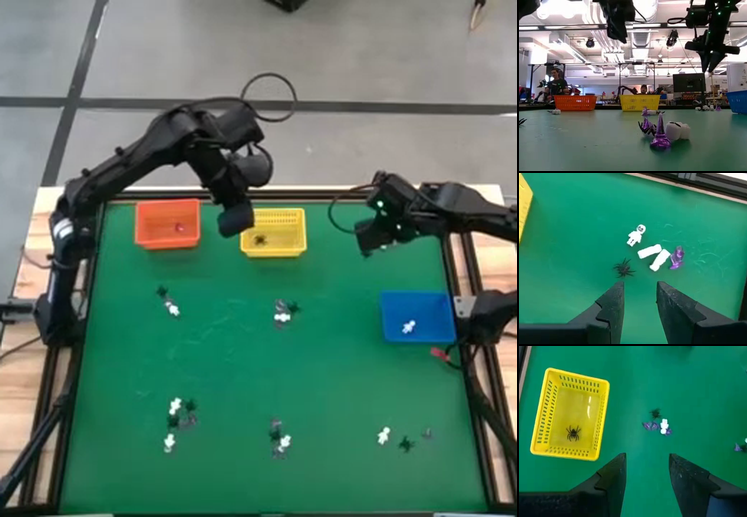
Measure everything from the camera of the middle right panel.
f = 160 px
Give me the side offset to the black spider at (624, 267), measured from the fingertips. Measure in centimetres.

left: 1.8

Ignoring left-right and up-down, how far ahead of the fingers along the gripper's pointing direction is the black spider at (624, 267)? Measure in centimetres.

13.2

